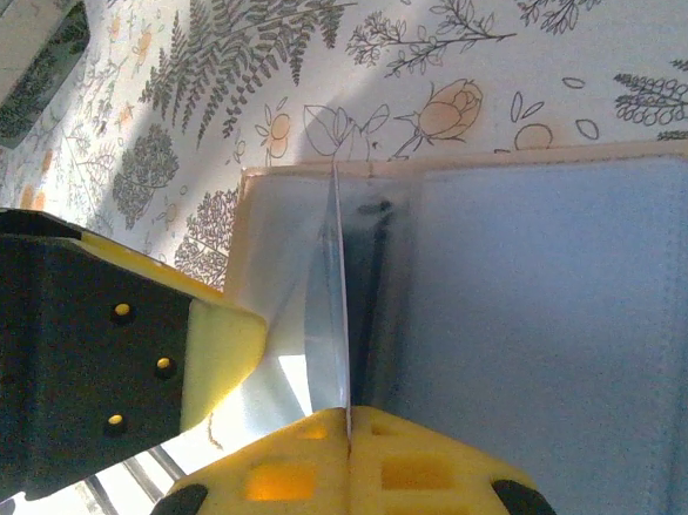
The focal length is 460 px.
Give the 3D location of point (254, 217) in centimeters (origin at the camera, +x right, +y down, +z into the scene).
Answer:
(-3.2, -1.4, 16.4)

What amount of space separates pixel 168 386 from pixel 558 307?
94mm

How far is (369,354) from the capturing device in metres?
0.12

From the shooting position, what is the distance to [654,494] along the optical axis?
8.1cm

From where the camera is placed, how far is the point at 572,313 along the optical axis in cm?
9.3

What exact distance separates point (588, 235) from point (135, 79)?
27.1 cm

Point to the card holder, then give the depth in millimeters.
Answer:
(551, 330), 95 millimeters

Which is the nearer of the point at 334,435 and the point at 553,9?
the point at 334,435

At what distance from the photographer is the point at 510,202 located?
0.11m

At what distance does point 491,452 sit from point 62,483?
0.323ft

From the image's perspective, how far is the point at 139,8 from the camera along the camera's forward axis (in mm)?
284

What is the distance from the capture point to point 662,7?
95 mm

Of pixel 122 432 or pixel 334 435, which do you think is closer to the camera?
pixel 334 435

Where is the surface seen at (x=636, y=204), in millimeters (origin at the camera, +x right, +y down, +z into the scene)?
(58, -11, 91)

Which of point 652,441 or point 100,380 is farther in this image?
point 100,380

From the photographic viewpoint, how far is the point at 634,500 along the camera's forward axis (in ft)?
0.27

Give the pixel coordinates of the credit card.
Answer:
(342, 306)

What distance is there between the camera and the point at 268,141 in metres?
0.18

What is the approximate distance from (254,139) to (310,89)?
33 mm
